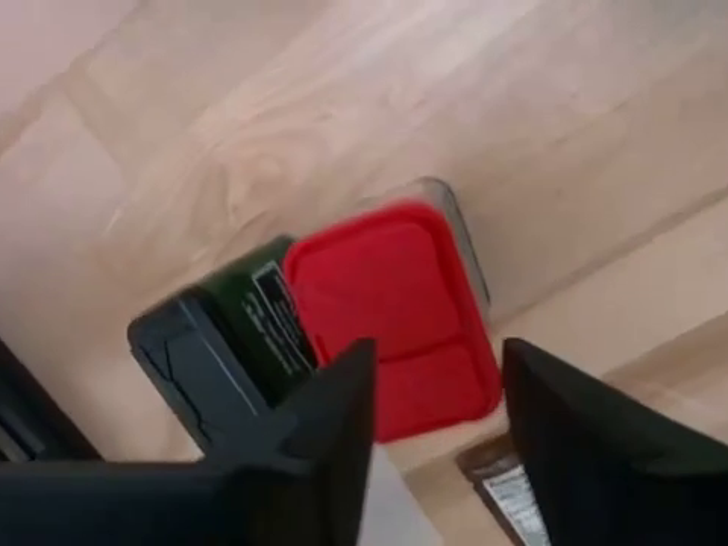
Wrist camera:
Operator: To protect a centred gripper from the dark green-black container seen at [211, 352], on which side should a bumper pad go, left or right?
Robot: left
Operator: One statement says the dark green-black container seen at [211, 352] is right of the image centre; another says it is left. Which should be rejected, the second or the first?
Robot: the first
